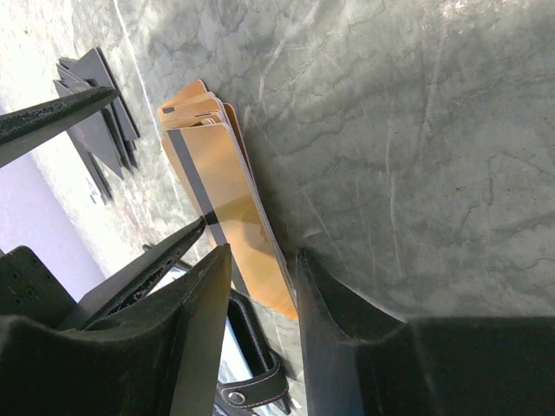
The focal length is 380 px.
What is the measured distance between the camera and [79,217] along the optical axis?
0.630 metres

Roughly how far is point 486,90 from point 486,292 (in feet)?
0.169

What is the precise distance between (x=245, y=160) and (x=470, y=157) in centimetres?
8.2

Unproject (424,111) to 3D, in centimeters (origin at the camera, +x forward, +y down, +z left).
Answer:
(8.4, -2.2, -3.3)

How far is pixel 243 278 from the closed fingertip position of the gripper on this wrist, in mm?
36

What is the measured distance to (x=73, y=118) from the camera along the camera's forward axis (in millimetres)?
150

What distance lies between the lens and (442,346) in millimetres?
32

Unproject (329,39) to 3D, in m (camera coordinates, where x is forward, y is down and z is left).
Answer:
(0.093, -0.042, -0.013)

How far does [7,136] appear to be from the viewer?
0.425 feet

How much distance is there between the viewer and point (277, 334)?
0.218 m

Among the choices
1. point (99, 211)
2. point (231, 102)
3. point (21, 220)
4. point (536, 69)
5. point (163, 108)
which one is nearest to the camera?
point (536, 69)

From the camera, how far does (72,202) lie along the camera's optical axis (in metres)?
0.614

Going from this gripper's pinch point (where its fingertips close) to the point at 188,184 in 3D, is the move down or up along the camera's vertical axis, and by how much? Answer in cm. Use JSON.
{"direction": "up", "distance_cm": 2.9}

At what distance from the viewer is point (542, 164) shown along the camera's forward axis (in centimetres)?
7.1

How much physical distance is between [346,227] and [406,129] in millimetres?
43

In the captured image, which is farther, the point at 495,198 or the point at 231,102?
the point at 231,102

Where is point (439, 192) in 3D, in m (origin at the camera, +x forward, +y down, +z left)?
(0.092, -0.004, -0.039)

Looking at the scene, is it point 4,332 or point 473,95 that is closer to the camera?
point 4,332

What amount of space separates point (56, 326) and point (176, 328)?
0.129 metres

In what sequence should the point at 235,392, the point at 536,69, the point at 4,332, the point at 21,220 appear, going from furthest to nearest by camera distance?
the point at 21,220
the point at 235,392
the point at 536,69
the point at 4,332

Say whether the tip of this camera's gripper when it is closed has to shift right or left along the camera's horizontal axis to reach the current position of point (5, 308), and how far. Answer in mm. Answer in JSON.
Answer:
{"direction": "left", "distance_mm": 106}

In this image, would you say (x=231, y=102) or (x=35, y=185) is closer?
(x=231, y=102)

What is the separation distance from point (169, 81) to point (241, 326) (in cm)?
14.8

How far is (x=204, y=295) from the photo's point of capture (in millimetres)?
96

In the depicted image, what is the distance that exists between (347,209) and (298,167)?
0.072 feet

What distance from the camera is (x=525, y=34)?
0.208 ft

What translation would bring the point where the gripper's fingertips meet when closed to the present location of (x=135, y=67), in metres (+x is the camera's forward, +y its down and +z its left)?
(0.033, -0.087, 0.063)
